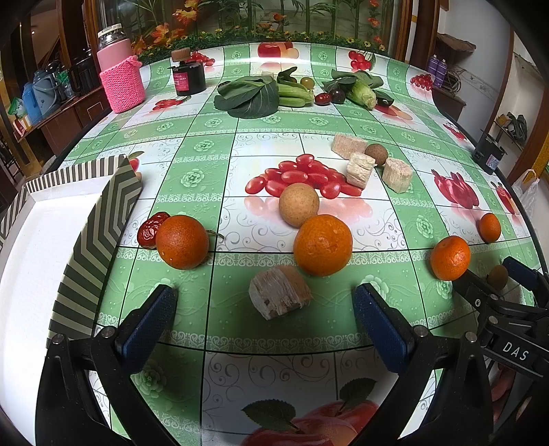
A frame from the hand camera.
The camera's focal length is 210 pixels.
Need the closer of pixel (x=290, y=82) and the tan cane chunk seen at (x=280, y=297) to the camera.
the tan cane chunk seen at (x=280, y=297)
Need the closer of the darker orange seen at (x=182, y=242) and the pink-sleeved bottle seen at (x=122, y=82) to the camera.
the darker orange
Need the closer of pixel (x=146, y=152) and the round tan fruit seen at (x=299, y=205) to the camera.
the round tan fruit seen at (x=299, y=205)
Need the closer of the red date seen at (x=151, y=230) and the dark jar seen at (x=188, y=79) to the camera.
the red date
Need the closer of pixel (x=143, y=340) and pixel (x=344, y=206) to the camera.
pixel (x=143, y=340)
